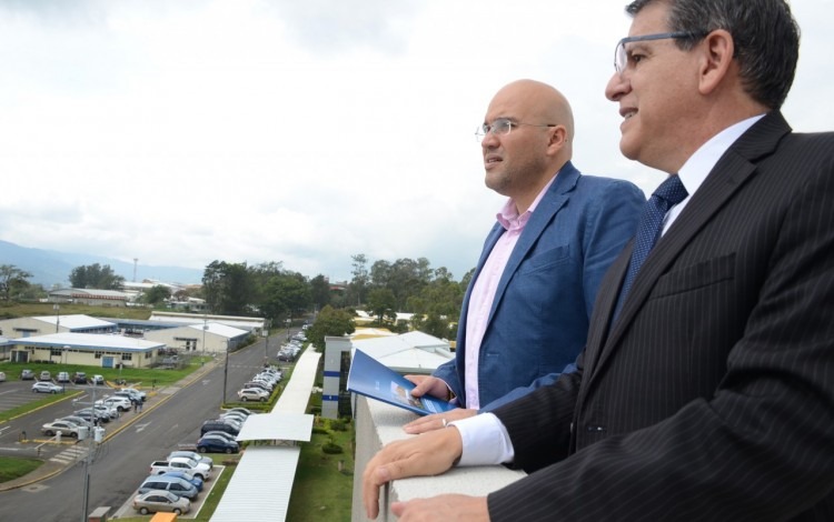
Question: Grasp planning: width of the shirt cuff at pixel column 484, row 441?
[A] 62.3 cm
[B] 33.1 cm
[C] 9.4 cm
[D] 17.6 cm
Answer: C

Question: what length is the suit lapel at pixel column 681, row 234
[A] 36.0 cm
[B] 19.2 cm
Answer: A

Question: Which object, the suit lapel at pixel column 681, row 234 or the shirt cuff at pixel column 484, row 441, has more distance to the camera?
[A] the suit lapel
[B] the shirt cuff
Answer: B

